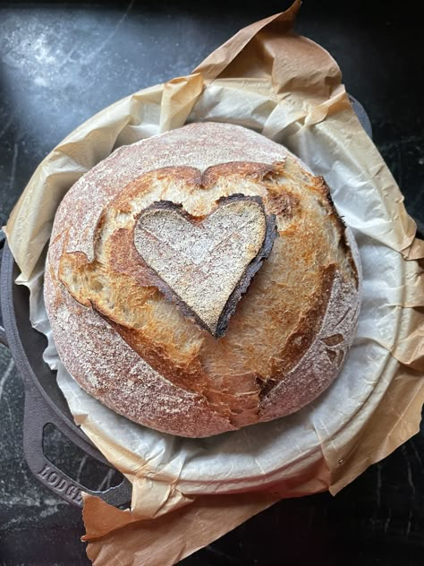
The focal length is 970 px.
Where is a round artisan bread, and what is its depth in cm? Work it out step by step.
Position in the image: (200, 281)
Edge pixels: (50, 241), (356, 321)
Span in the image = √((356 - 50)² + (321 - 241)²) = 316 px
Actual span ≈ 22.7 cm
Distance from the camera = focal length · actual span / span in the image = 970 · 22.7 / 316 = 69.7 cm
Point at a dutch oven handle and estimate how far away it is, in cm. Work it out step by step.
Position in the image: (49, 468)
Edge pixels: (25, 387), (114, 506)
Span in the image = √((114 - 25)² + (506 - 387)²) = 149 px
Actual span ≈ 11.4 cm
Distance from the camera = focal length · actual span / span in the image = 970 · 11.4 / 149 = 74.2 cm
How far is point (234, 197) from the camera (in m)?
0.683
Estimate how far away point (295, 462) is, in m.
0.730
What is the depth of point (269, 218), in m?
0.678
